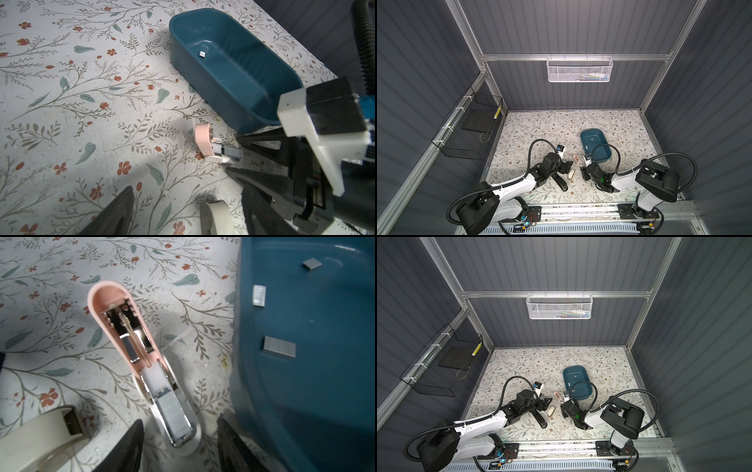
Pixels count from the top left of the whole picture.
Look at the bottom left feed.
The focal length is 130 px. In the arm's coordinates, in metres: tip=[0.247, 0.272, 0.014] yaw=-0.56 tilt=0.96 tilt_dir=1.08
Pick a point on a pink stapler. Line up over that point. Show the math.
Pink stapler: pixel (102, 297)
Going straight down, the gripper lands at: (178, 426)
Gap right in the picture ≈ -0.033 m
Gap up in the picture ≈ 0.055 m
Picture right, in the arm's axes = (cos(yaw), sin(yaw)) = (cos(-0.56), sin(-0.56)) = (0.847, -0.531)
Picture up, in the arm's axes = (-sin(yaw), cos(yaw)) = (0.531, 0.847)
Move = gap right × picture right + gap up × picture up = -0.033 × (0.847, -0.531) + 0.055 × (0.531, 0.847) = (0.001, 0.064) m
Goal = tip + move = (0.247, 0.272) + (0.001, 0.064) = (0.248, 0.336) m
Length of the move = √(0.001² + 0.064²) = 0.064 m
Lined up before moving (within 0.02 m)? 0.064 ≥ 0.02, so no
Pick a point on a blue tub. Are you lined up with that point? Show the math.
Blue tub: pixel (304, 409)
Going straight down, the gripper lands at: (178, 426)
Gap right in the picture ≈ 0.091 m
Gap up in the picture ≈ 0.009 m
Picture right, in the arm's axes = (cos(yaw), sin(yaw)) = (cos(-0.56), sin(-0.56)) = (0.847, -0.531)
Picture up, in the arm's axes = (-sin(yaw), cos(yaw)) = (0.531, 0.847)
Move = gap right × picture right + gap up × picture up = 0.091 × (0.847, -0.531) + 0.009 × (0.531, 0.847) = (0.082, -0.041) m
Goal = tip + move = (0.247, 0.272) + (0.082, -0.041) = (0.329, 0.231) m
Length of the move = √(0.082² + (-0.041)²) = 0.092 m
Lined up (within 0.02 m)? 0.092 ≥ 0.02, so no
